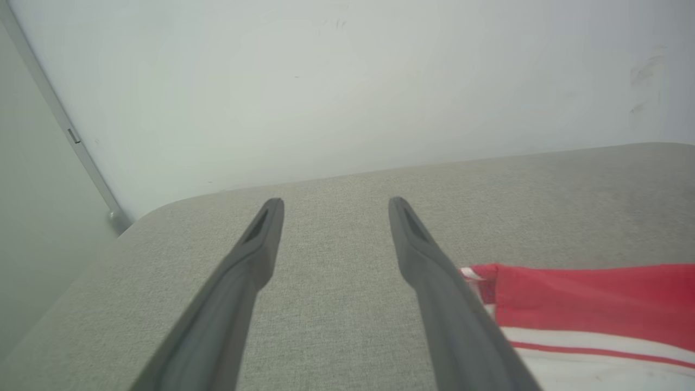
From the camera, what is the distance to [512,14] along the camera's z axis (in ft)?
1.778

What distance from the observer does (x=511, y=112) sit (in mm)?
635

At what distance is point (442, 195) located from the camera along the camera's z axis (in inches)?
14.96

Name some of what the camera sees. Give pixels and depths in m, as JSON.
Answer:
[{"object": "garment", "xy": [586, 294], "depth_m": 0.209}, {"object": "grey metal strip", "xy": [71, 136], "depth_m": 0.600}]

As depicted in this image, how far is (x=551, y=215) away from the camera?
0.315m

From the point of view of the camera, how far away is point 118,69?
1.818 feet

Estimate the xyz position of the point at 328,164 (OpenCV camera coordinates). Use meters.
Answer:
(-0.047, -0.056, 0.677)

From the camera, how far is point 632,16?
0.547 m

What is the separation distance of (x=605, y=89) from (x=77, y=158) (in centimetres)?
130.3

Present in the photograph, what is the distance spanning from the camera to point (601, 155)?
1.488 ft

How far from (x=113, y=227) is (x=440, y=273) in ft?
3.015

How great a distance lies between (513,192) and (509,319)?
8.08 inches

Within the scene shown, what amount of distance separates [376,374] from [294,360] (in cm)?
6.4

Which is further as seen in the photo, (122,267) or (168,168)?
(168,168)

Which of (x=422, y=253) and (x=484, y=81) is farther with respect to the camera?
(x=484, y=81)

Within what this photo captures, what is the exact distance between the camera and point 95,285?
306 millimetres

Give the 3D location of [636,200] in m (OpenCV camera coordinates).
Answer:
(0.371, 0.018, 0.321)

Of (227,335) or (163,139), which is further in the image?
(163,139)
